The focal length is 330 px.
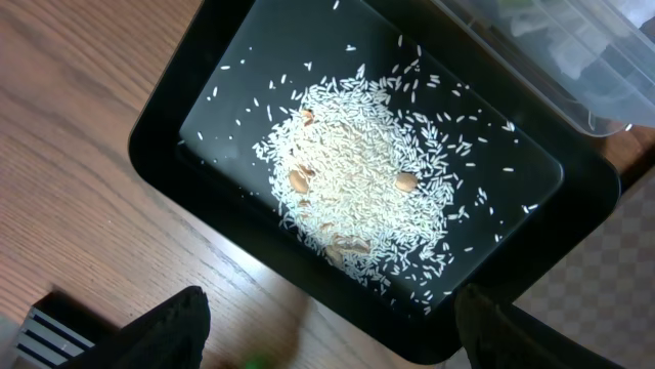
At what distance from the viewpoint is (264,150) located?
246 millimetres

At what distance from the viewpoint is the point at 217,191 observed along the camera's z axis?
0.842 feet

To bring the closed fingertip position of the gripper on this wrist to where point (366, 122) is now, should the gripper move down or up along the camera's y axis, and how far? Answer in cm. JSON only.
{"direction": "up", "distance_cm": 7.8}

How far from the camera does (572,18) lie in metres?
0.179

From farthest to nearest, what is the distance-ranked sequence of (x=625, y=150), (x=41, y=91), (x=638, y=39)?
(x=41, y=91), (x=625, y=150), (x=638, y=39)

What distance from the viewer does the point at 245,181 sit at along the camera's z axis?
0.255 meters

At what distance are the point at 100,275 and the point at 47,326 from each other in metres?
0.064

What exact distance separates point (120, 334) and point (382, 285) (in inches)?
9.03

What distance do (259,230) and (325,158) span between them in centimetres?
7.6

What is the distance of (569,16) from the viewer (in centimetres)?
17.8

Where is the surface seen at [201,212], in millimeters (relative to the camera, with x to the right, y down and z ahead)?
(-90, 19, 231)

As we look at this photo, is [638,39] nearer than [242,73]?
Yes

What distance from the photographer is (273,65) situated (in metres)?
0.230

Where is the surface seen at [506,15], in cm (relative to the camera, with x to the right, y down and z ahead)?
(10.2, -9.8, 19.1)

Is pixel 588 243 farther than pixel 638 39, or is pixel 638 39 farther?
pixel 588 243

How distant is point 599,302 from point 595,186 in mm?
113

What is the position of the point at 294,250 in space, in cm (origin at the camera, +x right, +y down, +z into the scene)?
(-2.8, 5.1, 26.2)

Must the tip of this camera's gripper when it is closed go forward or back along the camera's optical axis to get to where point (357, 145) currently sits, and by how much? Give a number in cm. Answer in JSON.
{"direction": "forward", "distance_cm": 14.3}

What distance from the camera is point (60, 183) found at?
0.893 ft

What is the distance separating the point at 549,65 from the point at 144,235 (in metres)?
0.323

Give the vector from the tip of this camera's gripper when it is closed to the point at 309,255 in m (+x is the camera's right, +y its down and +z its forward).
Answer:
(-0.015, 0.022, 0.170)

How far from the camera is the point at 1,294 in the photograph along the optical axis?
31.0 cm

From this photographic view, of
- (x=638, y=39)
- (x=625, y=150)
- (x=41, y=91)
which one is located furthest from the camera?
(x=41, y=91)

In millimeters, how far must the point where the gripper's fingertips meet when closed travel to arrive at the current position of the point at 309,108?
166

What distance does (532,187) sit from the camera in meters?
0.240

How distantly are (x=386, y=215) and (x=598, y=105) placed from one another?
0.511 feet
